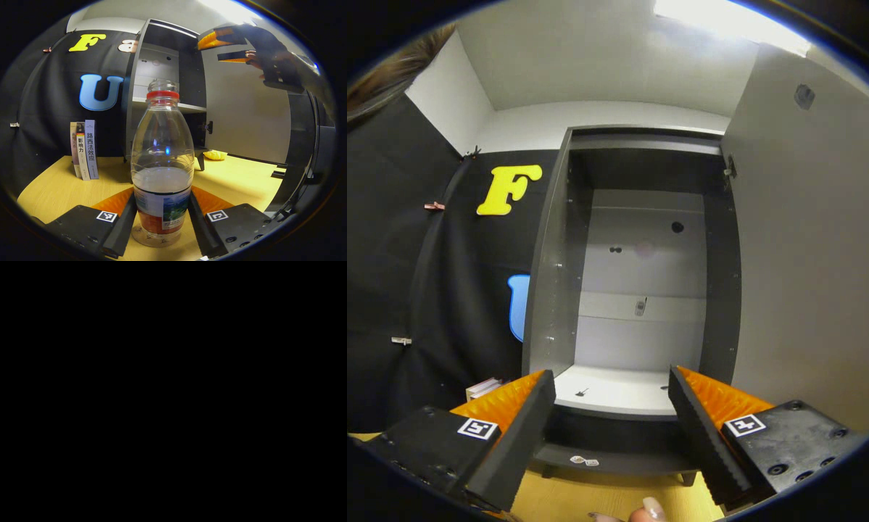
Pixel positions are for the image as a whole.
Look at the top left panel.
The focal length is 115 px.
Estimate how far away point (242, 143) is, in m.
0.33
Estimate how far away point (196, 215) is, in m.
0.07
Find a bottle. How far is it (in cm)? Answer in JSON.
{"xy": [162, 163], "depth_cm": 9.1}
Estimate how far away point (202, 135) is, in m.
0.52
